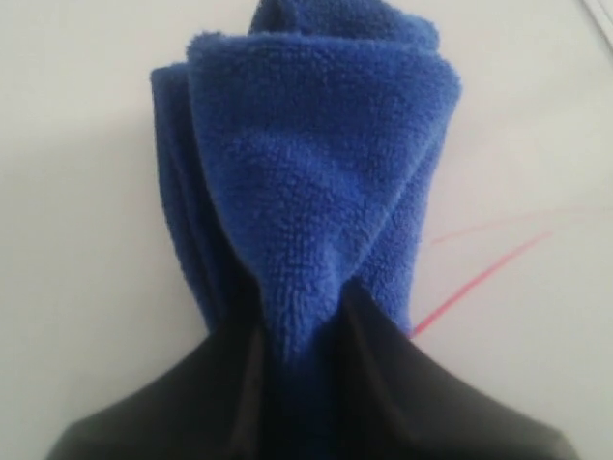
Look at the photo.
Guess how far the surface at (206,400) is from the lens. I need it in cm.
about 6.9 centimeters
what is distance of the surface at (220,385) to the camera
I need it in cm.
about 7.3 centimeters
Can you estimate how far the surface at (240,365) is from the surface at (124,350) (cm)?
about 6.7 centimeters
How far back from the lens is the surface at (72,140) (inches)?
about 5.4 inches
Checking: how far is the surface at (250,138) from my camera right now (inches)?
about 4.0 inches
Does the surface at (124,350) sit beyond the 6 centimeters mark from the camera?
yes
